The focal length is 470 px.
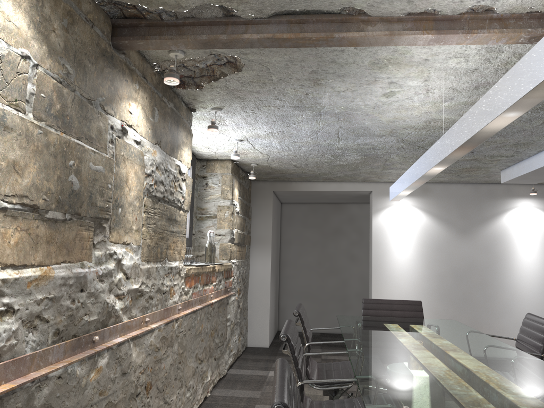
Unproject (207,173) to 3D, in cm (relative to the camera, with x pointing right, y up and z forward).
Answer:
(-67, 31, 492)

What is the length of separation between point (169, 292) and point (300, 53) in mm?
1551

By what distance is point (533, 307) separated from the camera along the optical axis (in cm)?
574

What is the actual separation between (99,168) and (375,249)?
4629 mm

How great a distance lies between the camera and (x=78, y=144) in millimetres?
1732

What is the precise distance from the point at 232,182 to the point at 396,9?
3.18 metres

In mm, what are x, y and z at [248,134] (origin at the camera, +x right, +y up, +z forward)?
(-194, 573, 3865)

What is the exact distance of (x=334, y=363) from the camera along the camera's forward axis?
3.25 metres

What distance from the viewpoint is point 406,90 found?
109 inches

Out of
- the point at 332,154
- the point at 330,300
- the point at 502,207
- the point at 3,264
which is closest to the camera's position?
the point at 3,264

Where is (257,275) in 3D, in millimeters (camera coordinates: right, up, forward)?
(-189, -934, 6110)

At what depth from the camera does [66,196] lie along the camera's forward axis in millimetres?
1657

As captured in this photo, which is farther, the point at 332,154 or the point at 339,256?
the point at 339,256

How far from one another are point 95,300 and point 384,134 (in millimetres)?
2635

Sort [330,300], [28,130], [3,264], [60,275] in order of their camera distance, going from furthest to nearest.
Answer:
[330,300] > [60,275] > [28,130] > [3,264]

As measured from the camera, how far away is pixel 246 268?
19.3ft

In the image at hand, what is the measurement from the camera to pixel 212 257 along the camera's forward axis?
13.7 feet

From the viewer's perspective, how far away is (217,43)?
2.02 m

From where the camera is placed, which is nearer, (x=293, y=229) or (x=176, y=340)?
(x=176, y=340)

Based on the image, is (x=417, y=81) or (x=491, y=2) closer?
(x=491, y=2)

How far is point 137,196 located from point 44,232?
80cm

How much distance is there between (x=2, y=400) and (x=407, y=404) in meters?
1.20

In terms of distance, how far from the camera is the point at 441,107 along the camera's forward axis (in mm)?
3050
